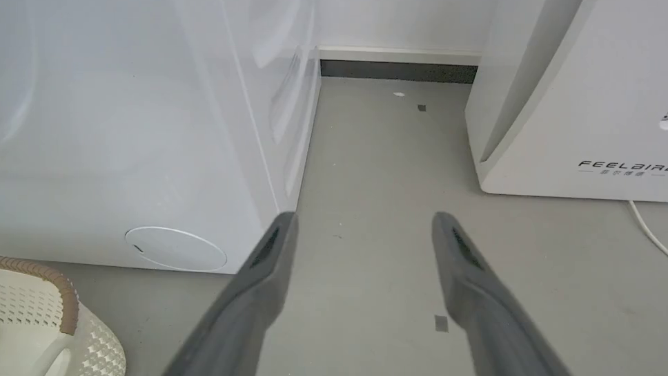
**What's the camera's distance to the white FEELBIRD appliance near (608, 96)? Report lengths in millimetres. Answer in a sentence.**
The distance between the lens and the white FEELBIRD appliance near (608, 96) is 368 mm.

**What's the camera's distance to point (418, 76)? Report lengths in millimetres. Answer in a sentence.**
The distance between the lens and point (418, 76) is 777 mm.

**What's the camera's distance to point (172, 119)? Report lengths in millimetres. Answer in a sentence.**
The distance between the lens and point (172, 119) is 247 mm.

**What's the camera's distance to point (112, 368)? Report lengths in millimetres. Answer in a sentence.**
The distance between the lens and point (112, 368) is 359 mm.

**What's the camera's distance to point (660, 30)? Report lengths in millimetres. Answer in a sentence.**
The distance between the lens and point (660, 30) is 303 mm.

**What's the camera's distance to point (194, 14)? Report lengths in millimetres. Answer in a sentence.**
The distance between the lens and point (194, 14) is 200 mm.

